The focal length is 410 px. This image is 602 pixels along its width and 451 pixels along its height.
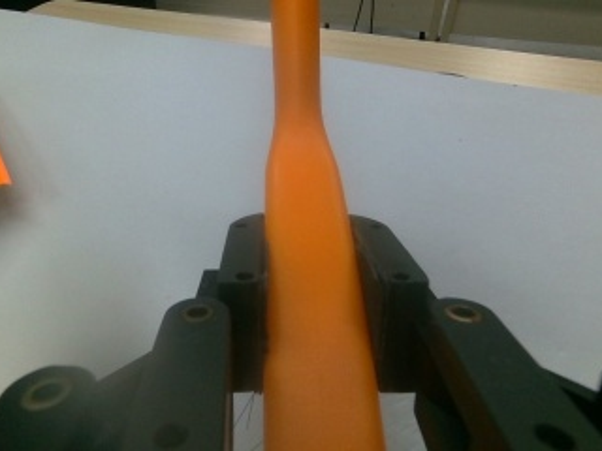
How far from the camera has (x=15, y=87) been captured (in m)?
0.334

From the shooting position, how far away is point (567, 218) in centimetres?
22.3

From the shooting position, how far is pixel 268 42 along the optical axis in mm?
417

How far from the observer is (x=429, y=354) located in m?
0.073

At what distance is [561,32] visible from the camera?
1.202m

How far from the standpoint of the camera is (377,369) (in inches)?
3.24

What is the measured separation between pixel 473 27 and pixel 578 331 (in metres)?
1.341

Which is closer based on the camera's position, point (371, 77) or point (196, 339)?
point (196, 339)

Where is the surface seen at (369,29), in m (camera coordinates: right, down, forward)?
(0.219, -0.635, 1.337)

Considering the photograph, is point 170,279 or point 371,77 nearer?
point 170,279

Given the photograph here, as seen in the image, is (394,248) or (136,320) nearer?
(394,248)

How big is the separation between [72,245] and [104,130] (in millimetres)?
110

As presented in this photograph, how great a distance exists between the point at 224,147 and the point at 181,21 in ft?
0.942

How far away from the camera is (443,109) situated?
29.5 cm

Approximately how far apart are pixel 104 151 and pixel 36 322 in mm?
131

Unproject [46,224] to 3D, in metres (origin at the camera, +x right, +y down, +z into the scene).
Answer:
(-0.147, -0.001, 0.223)

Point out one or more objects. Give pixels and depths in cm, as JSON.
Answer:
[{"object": "brush handle", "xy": [307, 188], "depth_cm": 12.1}]

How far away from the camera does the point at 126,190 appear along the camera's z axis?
241 millimetres
